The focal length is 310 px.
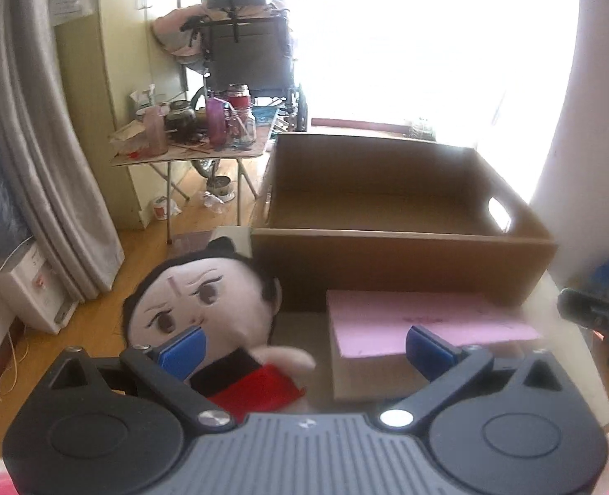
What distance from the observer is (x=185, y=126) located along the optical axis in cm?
101.1

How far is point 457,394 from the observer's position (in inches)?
2.70

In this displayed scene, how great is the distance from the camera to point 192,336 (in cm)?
12.2

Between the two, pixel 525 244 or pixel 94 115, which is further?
pixel 94 115

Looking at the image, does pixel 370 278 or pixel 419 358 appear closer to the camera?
pixel 419 358

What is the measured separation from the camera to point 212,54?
1287 millimetres

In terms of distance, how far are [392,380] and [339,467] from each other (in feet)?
0.653

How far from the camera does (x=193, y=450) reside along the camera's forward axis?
4.8 cm

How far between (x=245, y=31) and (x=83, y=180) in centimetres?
93.8

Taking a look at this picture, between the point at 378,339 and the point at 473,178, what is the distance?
44.1 cm

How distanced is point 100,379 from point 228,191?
1.634 meters

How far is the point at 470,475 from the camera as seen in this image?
0.124 ft

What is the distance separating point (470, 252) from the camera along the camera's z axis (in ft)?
1.016

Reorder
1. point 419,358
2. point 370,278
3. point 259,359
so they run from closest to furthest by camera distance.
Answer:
1. point 419,358
2. point 259,359
3. point 370,278

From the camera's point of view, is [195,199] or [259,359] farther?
[195,199]

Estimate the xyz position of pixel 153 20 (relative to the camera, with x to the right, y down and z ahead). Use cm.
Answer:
(-74.5, -111.7, 108.7)

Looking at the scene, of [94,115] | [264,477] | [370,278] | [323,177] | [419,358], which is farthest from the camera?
[94,115]

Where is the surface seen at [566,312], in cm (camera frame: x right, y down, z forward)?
(16.8, 4.1, 14.4)

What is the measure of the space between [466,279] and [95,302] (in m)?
1.330

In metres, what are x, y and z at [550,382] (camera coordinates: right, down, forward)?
(0.073, 0.040, 0.064)

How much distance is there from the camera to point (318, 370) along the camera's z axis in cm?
31.0

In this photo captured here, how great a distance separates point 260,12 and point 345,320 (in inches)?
53.58

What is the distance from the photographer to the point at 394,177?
561 millimetres
